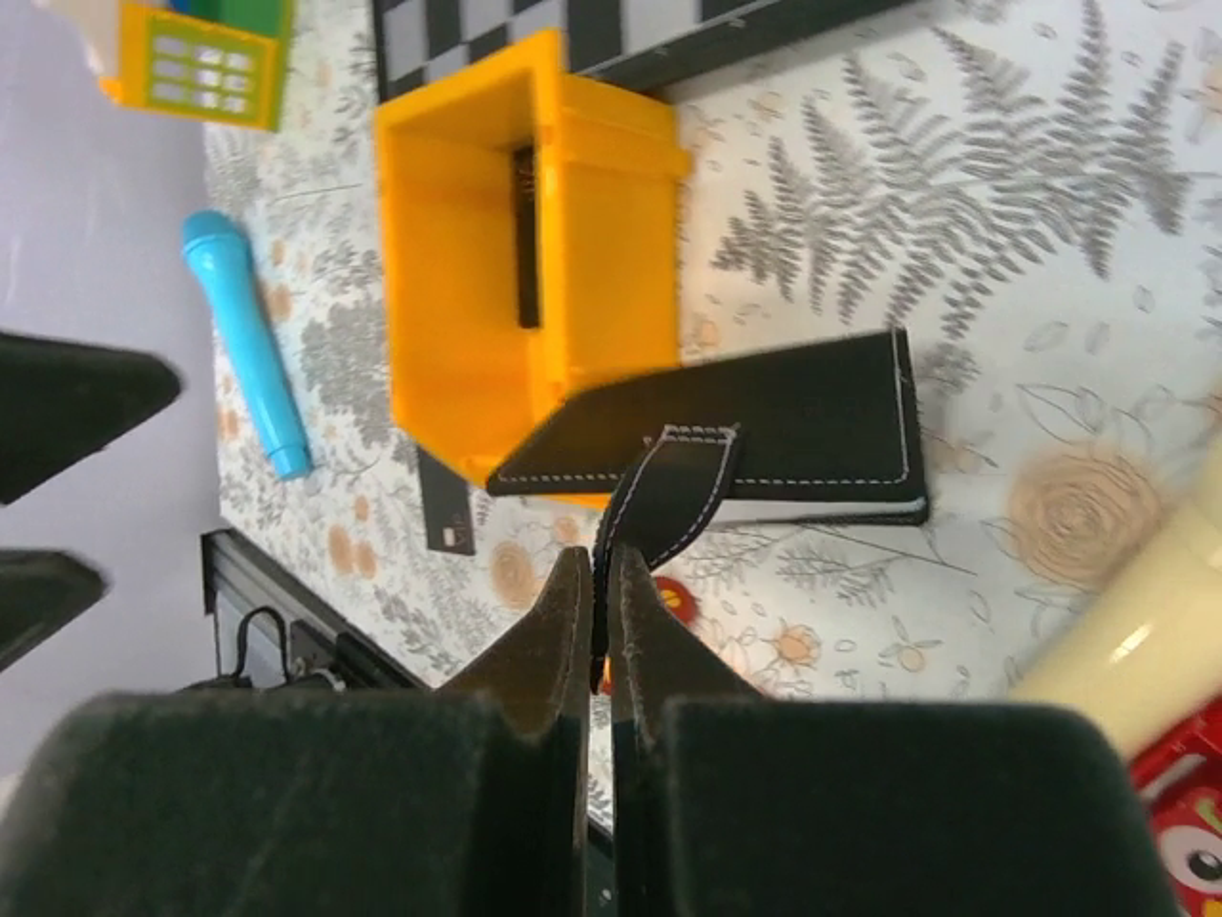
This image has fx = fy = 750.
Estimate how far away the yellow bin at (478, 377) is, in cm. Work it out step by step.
Physical size ≈ 12.9 cm
Opposite edges: (387, 265), (674, 248)
Apparent size = √((674 − 387)² + (265 − 248)²) = 288 px
Depth = focal length × physical size ÷ apparent size = 750 × 12.9 ÷ 288 = 33.6 cm
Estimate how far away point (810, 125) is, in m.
0.272
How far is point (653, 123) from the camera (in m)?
0.299
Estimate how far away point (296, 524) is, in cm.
63.6
